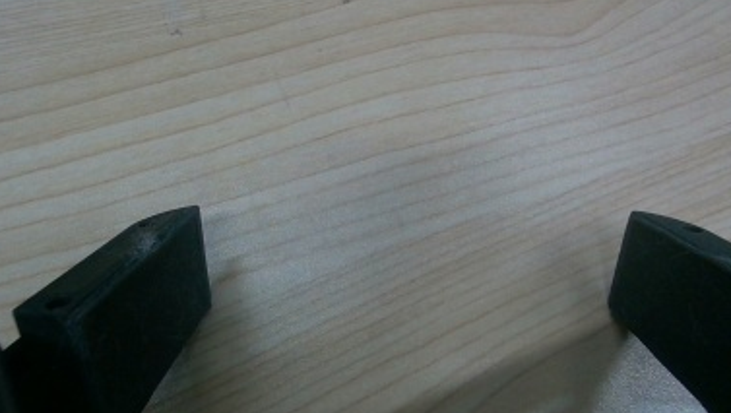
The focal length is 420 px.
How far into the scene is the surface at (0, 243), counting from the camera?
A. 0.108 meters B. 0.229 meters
A. 0.108 meters
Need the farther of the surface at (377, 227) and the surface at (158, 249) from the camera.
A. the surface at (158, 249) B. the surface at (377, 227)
B. the surface at (377, 227)
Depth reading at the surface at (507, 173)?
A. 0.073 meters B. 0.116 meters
B. 0.116 meters
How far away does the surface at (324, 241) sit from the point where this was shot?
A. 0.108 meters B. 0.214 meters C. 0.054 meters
A. 0.108 meters
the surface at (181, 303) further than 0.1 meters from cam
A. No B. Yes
A. No
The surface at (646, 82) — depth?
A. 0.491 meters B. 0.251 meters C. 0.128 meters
C. 0.128 meters
